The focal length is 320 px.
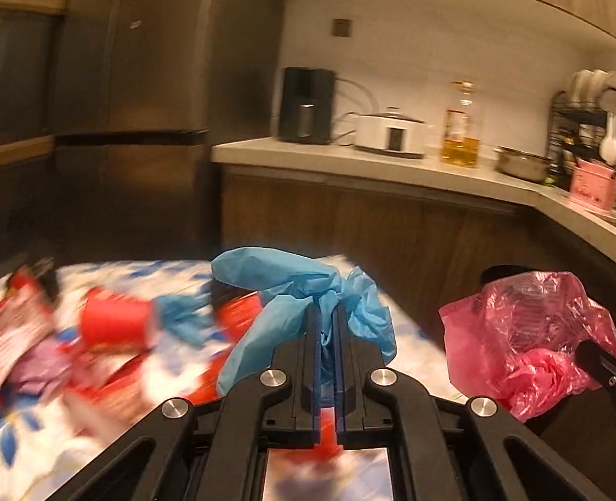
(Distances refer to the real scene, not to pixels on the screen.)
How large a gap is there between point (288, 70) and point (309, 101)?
0.510ft

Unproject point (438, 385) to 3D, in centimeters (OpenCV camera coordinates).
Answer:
(14.4, 15.4, 31.8)

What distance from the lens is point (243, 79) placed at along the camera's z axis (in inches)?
39.47

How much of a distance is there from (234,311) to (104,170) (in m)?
0.936

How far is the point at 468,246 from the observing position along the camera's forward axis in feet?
2.915

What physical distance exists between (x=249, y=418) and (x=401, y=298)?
0.988m

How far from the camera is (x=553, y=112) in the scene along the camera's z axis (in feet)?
3.534

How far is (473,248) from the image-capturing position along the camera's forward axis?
34.94 inches

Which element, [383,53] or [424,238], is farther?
[383,53]

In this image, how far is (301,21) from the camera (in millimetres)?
1201

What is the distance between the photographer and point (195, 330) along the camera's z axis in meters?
0.361

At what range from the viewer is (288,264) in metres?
0.134

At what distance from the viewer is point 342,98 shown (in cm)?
130.0

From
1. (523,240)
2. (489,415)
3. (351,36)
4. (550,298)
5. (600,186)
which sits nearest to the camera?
(489,415)

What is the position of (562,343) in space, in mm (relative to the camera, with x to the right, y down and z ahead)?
(152, 59, 143)

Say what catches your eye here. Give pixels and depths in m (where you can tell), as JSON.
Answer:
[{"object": "crumpled blue glove", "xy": [298, 293], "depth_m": 0.129}, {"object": "red cup", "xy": [117, 326], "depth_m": 0.289}, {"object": "purple scrap", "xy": [39, 360]}]

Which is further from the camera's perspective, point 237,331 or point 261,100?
point 261,100

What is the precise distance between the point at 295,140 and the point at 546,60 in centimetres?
128.5
